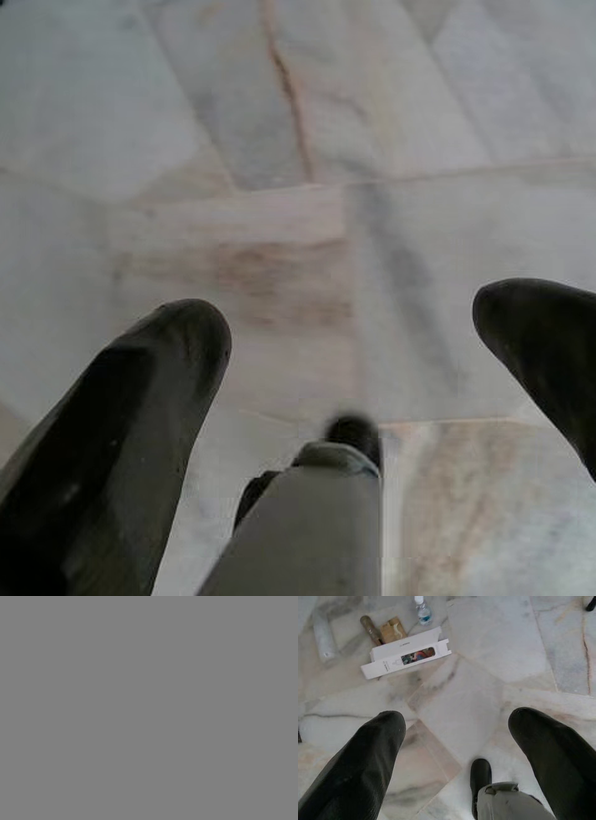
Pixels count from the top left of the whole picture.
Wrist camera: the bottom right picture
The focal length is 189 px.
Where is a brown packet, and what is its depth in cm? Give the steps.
Pixel: (393, 629)
Opposite edges: (381, 636), (402, 625)
Apparent size = √((402 − 381)² + (636 − 625)²) = 24 px
Real size ≈ 9.3 cm
Distance = focal length × real size ÷ apparent size = 189 × 9.3 ÷ 24 = 73.2 cm
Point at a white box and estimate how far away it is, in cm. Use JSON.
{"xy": [405, 658], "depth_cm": 70.9}
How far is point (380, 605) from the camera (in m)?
0.803
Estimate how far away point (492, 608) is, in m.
0.728
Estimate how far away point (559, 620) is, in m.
0.694
